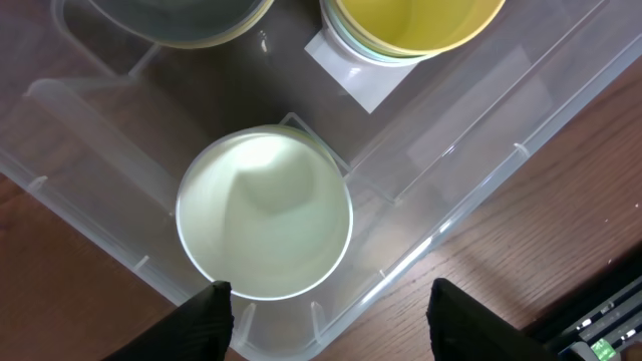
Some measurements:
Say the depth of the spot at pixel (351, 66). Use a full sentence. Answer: The spot at pixel (351, 66) lies at roughly 251 mm from the camera.
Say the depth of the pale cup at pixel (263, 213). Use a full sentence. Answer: The pale cup at pixel (263, 213) lies at roughly 161 mm from the camera.
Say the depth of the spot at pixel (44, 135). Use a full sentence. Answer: The spot at pixel (44, 135) lies at roughly 149 mm from the camera.
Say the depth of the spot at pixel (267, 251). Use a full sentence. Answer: The spot at pixel (267, 251) lies at roughly 158 mm from the camera.
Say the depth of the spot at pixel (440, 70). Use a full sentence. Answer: The spot at pixel (440, 70) lies at roughly 257 mm from the camera.
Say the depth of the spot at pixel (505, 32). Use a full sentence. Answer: The spot at pixel (505, 32) lies at roughly 253 mm from the camera.
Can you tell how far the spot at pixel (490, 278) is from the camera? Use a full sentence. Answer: The camera is separated from the spot at pixel (490, 278) by 301 mm.
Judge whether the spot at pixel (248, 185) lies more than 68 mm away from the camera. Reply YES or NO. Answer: YES
